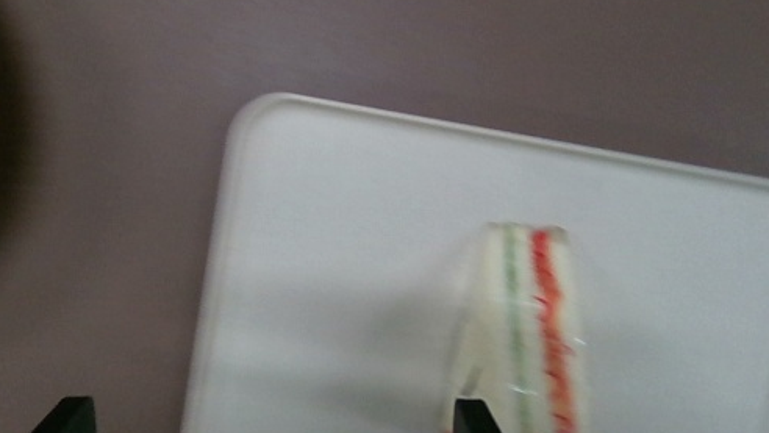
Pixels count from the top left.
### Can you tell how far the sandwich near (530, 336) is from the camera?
Roughly 14.9 inches.

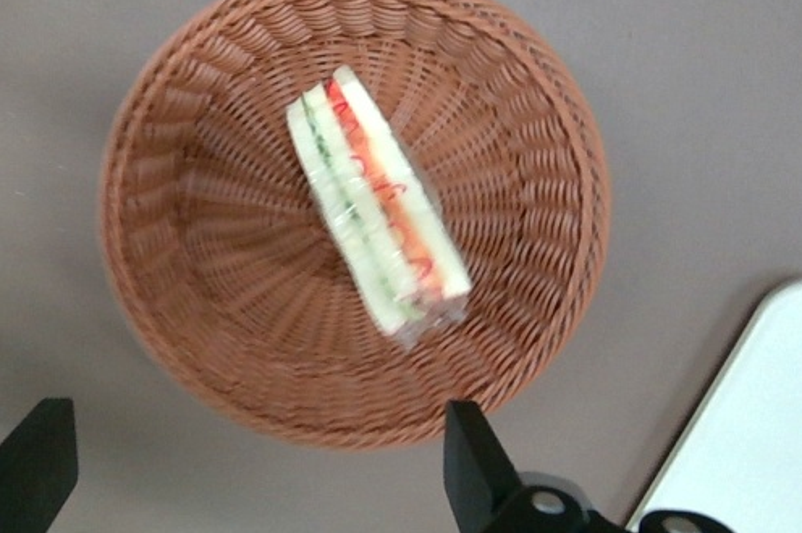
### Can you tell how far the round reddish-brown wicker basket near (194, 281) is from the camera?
Roughly 16.3 inches.

